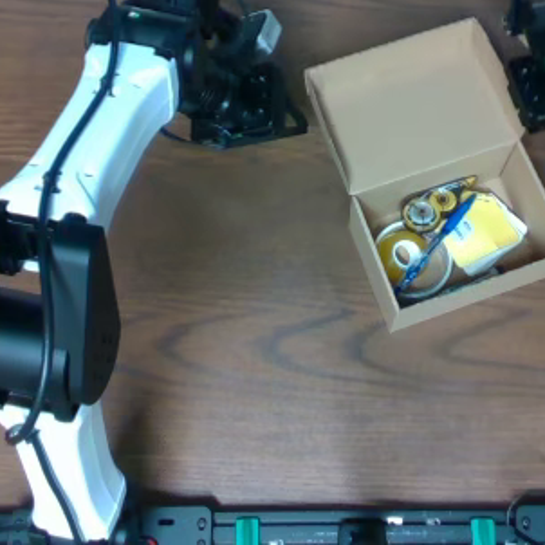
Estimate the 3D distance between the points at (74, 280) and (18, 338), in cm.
6.2
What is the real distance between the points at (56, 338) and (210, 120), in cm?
31.7
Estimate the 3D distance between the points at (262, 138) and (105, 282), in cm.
31.4
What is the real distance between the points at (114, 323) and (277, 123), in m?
0.29
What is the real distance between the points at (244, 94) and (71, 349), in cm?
34.3
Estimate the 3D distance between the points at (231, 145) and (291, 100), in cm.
7.5
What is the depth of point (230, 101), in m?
0.75
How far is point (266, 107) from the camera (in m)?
0.76
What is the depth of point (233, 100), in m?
0.75
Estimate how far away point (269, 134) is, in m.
0.78
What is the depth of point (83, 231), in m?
0.48
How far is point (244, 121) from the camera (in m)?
0.77
